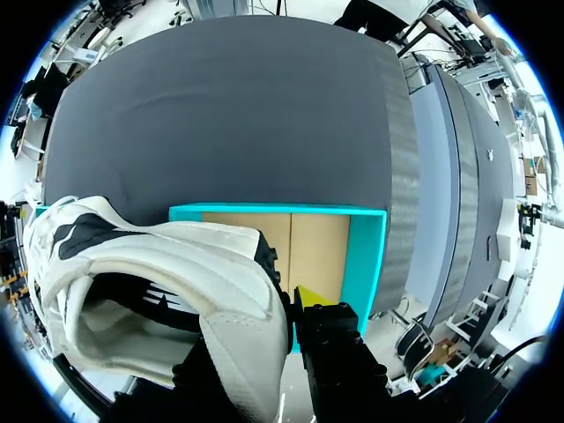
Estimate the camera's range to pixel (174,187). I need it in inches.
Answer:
15.3 inches
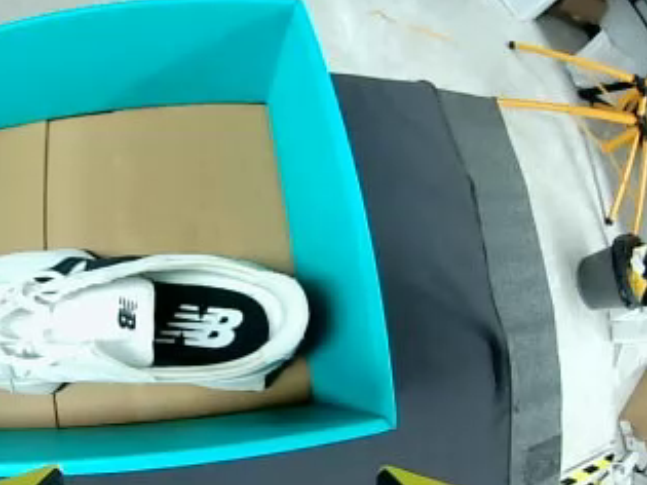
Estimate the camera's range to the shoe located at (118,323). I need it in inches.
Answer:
9.0 inches
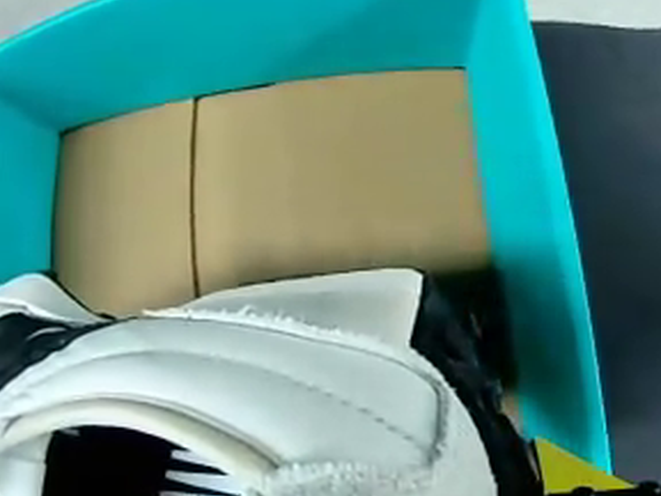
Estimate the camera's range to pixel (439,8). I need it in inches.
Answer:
10.5 inches
